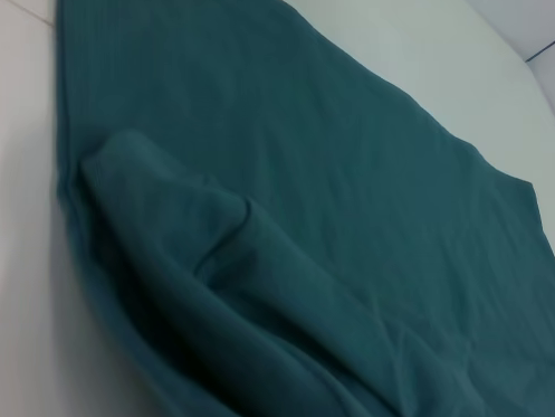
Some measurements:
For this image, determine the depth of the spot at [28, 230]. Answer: 22.4 centimeters
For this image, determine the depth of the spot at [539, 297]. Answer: 54.0 centimeters
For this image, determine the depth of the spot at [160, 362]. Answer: 23.2 centimeters
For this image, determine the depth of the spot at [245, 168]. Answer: 33.5 centimeters
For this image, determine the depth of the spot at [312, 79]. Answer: 44.5 centimeters
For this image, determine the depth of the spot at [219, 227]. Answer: 28.9 centimeters
